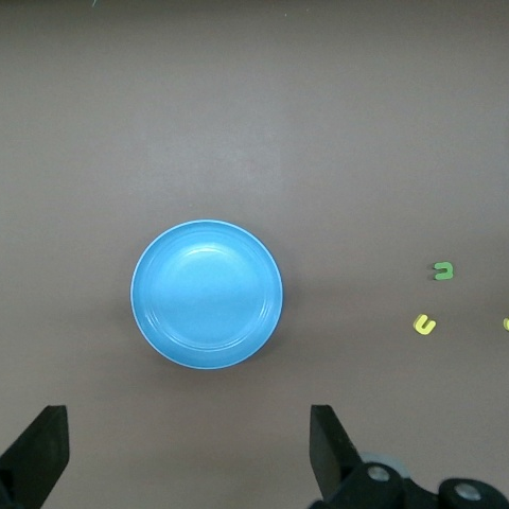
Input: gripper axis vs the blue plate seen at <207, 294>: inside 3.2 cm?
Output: yes
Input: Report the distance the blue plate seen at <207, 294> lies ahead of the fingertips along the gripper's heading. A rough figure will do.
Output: Close to 39 cm.
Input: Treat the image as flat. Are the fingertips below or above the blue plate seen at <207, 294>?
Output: The fingertips appear below the blue plate seen at <207, 294> in the image.
